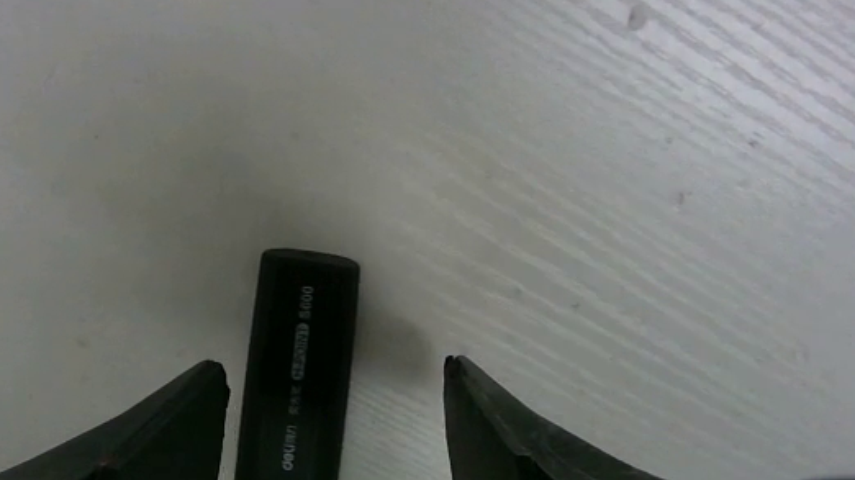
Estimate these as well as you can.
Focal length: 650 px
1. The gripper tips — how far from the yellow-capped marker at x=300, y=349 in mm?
10 millimeters
